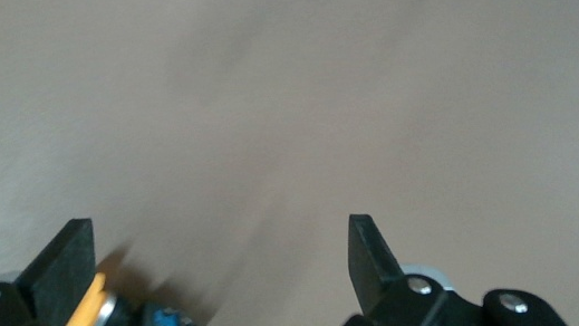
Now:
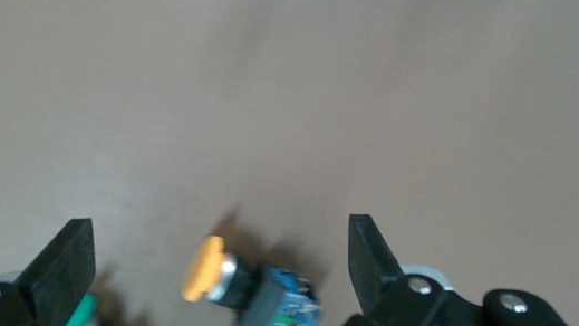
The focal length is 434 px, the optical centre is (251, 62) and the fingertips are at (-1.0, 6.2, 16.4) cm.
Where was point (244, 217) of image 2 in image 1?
[133, 254]
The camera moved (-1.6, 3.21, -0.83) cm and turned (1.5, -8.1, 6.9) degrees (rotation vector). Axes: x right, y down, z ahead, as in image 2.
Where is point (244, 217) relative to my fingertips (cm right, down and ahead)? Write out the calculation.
In image 1: (133, 254)
Lens distortion: small
Without the rotation = (133, 254) rotated by (-1.5, 8.1, -6.9) degrees = (220, 272)
Parallax in y = 272 - 217 = 55 px
Pixels from centre = 272 - 62 = 210 px
Depth = (focal length · move down - pixels from centre · move ahead) / parallax = (434 · 3.21 - 210 · (-0.83)) / 55 = (1393.14 - (-174.3)) / 55 = 1567.44 / 55 = 28.5 cm
Right of the camera = (x - centre x) · depth / focal length = (244 - 251) · 28.5 / 434 = -0.5 cm
Down from the camera = (y - centre y) · depth / focal length = (217 - 62) · 28.5 / 434 = 10.2 cm
From the fingertips = (right, down, depth) - fingertips = (-0.5, 10.2, 28.5) - (-1.0, 6.2, 16.4) = (0.5, 4.0, 12.1) cm
Is that point where the fingertips would close? no
